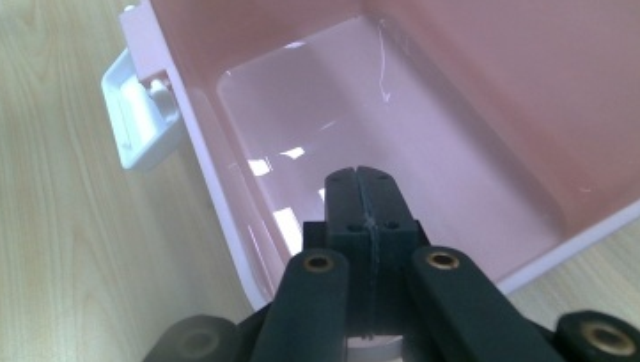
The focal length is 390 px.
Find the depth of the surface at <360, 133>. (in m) 0.242 meters.
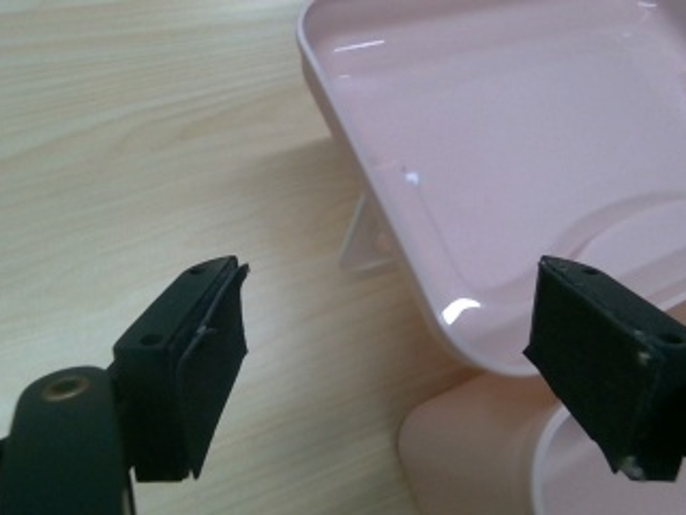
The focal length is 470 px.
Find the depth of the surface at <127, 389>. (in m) 0.068 meters.
